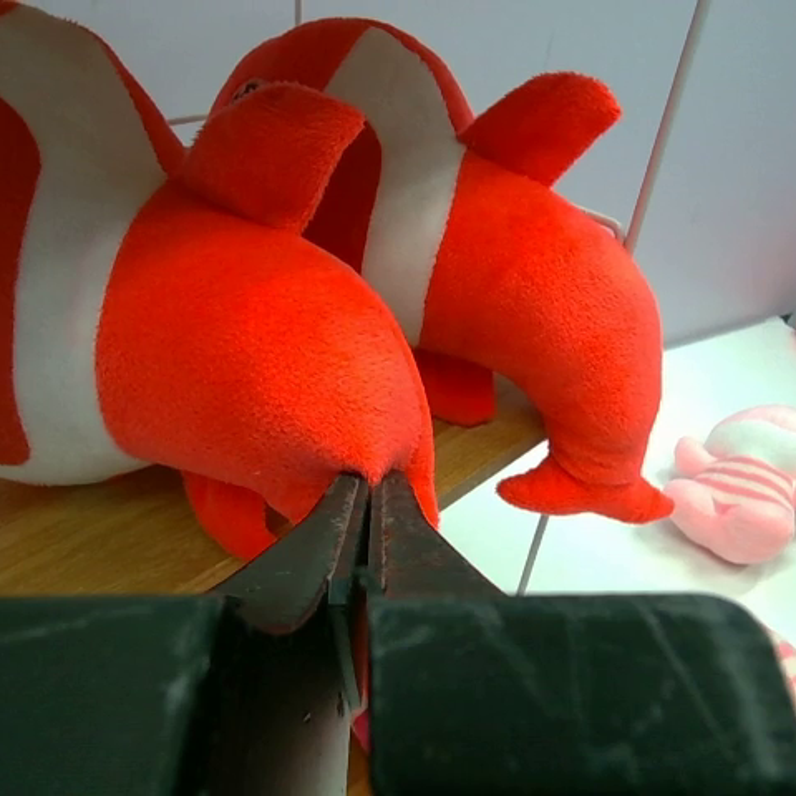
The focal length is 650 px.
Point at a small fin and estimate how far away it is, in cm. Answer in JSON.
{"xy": [536, 131], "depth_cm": 19.8}
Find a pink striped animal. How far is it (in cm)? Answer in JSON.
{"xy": [768, 463], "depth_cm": 53.3}
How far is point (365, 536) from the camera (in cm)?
10.5
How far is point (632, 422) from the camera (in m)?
0.217
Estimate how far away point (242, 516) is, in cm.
17.0
